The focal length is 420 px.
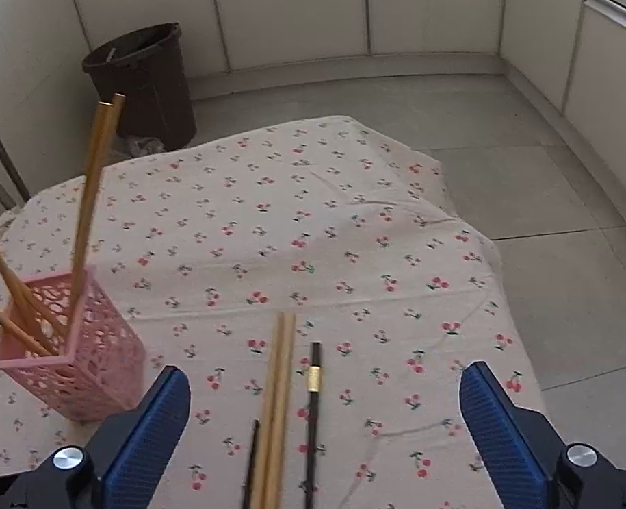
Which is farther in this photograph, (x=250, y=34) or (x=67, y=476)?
(x=250, y=34)

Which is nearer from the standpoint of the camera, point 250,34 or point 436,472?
point 436,472

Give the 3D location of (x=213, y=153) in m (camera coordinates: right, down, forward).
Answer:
(-0.121, -0.122, 0.494)

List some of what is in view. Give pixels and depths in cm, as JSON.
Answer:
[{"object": "basket", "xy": [74, 352], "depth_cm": 21.2}, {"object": "loose chopsticks", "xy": [274, 468], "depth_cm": 24.6}, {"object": "cloth", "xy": [334, 220], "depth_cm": 38.9}]

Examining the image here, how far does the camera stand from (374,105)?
3.519ft

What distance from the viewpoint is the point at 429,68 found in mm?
1143

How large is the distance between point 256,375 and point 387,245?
0.534ft

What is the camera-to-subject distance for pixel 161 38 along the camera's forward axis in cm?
95.6

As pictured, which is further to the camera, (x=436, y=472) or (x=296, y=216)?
(x=296, y=216)

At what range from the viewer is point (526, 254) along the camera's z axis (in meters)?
0.676

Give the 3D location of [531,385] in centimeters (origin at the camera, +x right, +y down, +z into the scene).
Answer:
(15.9, 9.5, 26.7)

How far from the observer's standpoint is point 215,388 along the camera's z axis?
0.296 meters

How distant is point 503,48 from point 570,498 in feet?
4.276

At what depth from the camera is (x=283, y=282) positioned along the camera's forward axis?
35.3cm

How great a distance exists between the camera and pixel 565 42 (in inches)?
28.85

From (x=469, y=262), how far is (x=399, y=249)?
2.52 inches

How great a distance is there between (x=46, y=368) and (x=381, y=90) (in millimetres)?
1110

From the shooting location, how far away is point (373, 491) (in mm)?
234
